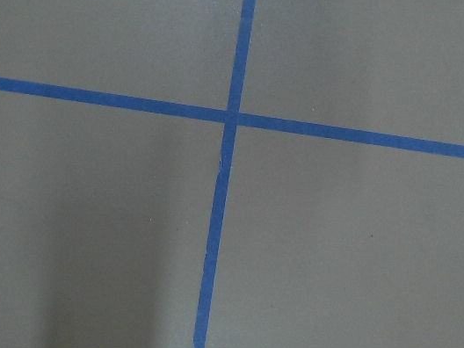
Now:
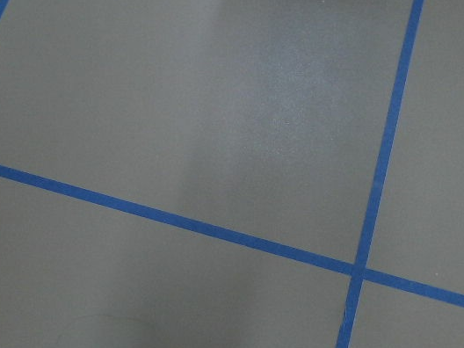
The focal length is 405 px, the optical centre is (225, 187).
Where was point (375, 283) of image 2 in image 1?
[249, 127]
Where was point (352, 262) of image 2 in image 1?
[225, 108]
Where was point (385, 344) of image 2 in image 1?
[264, 187]
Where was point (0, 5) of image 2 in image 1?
out of view
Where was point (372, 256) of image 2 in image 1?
[244, 99]
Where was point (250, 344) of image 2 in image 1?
[126, 205]
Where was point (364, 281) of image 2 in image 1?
[238, 127]
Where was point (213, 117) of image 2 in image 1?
out of view
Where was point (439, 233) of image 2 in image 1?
[315, 66]
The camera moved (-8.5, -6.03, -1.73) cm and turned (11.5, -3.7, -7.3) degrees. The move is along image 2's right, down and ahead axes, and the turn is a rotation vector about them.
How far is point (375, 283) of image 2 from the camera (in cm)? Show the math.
Match in image 1: (249, 127)
Lens distortion: small
With the camera's turn undone = (249, 127) rotated by (-11.5, 3.7, 7.3) degrees = (277, 214)
Disparity in x = 277 - 375 = -98 px
Pixels from centre = 277 - 225 = 52 px
Depth = (focal length · move right - pixels from centre · move ahead) / disparity = (405 · (-8.5) - 52 · (-1.73)) / (-98) = (-3442.5 - (-89.96)) / (-98) = -3352.54 / (-98) = 34.2 cm
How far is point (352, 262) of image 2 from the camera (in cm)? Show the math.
Match in image 1: (225, 108)
Lens distortion: small
With the camera's turn undone = (225, 108) rotated by (-11.5, 3.7, 7.3) degrees = (256, 192)
Disparity in x = 256 - 352 = -96 px
Pixels from centre = 256 - 225 = 31 px
Depth = (focal length · move right - pixels from centre · move ahead) / disparity = (405 · (-8.5) - 31 · (-1.73)) / (-96) = (-3442.5 - (-53.63)) / (-96) = -3388.87 / (-96) = 35.3 cm
